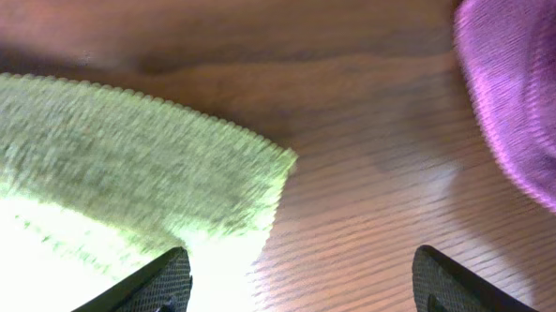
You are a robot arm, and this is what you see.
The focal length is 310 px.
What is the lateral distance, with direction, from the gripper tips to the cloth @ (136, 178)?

1.9 inches to the left

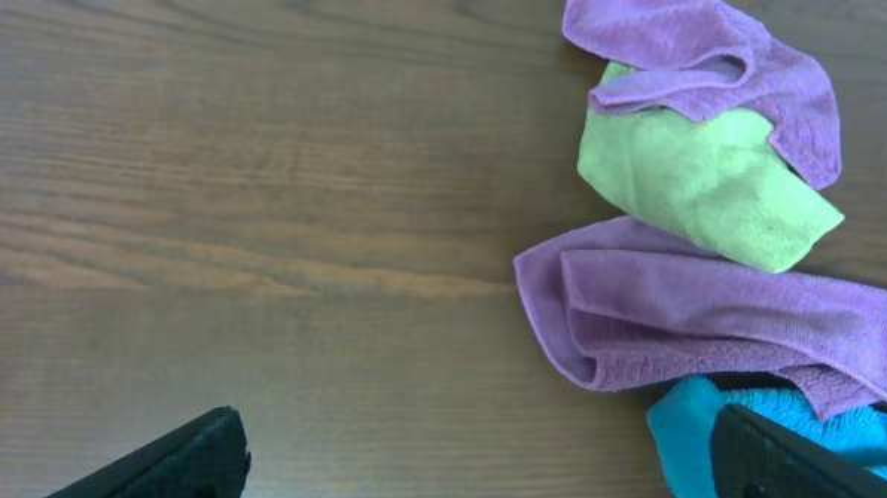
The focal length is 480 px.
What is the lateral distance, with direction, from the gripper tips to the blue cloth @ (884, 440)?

9.8 inches to the right

